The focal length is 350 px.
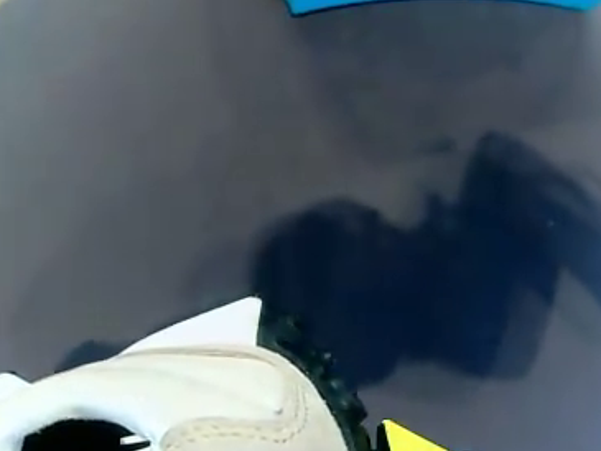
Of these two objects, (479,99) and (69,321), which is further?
(479,99)

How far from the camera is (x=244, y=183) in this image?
22.8 centimetres

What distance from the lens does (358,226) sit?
0.224 metres

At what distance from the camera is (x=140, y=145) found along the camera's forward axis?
0.233 metres

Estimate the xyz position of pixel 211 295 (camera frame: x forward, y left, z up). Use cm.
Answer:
(21.9, 5.9, -4.4)

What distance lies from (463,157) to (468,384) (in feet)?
0.551

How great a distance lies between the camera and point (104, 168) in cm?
23.1

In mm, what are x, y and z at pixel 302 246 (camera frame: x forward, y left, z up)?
(223, -1, -13)

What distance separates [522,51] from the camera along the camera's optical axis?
0.807 feet

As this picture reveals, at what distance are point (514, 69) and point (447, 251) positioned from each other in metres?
0.183

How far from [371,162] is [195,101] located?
13.5 centimetres

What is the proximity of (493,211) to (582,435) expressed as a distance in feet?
0.779

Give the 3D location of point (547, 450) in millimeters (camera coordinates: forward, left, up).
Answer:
(198, -215, -190)

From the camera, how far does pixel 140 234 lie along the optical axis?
0.225m

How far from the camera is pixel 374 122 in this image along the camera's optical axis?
0.234 metres

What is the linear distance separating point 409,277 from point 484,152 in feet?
0.375

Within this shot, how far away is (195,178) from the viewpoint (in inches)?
9.02

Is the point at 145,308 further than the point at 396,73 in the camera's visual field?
No

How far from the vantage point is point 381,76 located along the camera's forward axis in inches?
9.41

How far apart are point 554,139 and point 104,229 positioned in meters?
0.363
